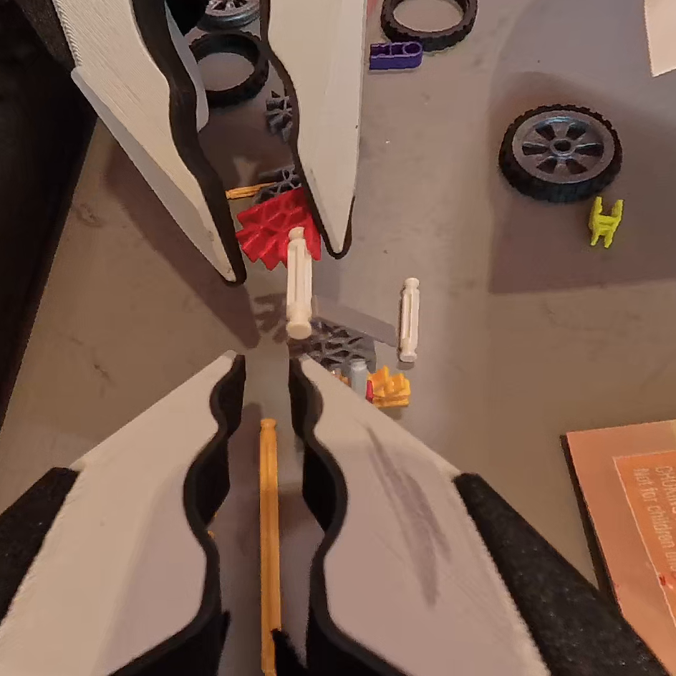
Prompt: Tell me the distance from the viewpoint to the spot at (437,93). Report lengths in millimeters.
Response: 285

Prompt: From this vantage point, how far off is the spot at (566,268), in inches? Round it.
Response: 9

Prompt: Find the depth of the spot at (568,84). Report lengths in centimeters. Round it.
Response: 28

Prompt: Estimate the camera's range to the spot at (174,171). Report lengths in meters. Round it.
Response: 0.15

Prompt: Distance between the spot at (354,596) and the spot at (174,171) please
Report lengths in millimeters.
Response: 118

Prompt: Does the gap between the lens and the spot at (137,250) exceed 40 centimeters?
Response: Nope.

